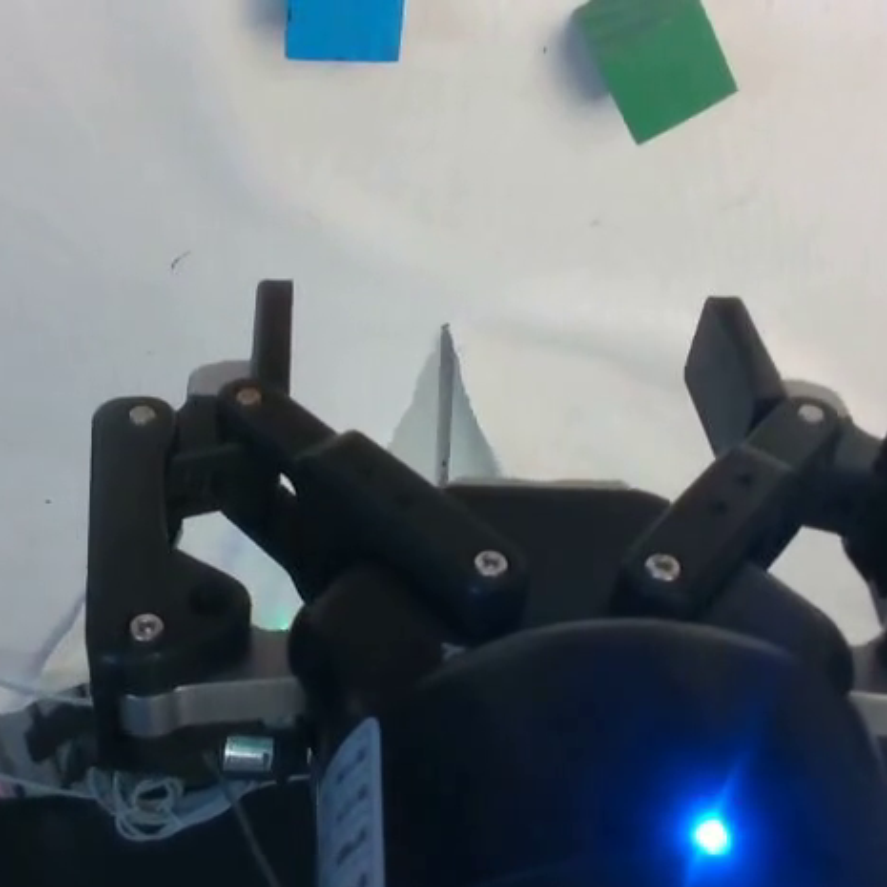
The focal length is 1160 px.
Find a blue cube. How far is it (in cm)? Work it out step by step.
Position in the image: (325, 29)
Opposite edges: (287, 31), (401, 31)
Size in the image = 401 - 287 = 114 px
Physical size: about 4.8 cm
Depth = focal length * physical size / size in the image = 1160 * 4.8 / 114 = 48.8 cm
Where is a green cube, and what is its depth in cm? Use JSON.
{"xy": [657, 52], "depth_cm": 50.5}
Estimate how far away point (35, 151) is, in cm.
57.8
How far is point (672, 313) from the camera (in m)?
0.672
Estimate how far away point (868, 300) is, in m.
0.673
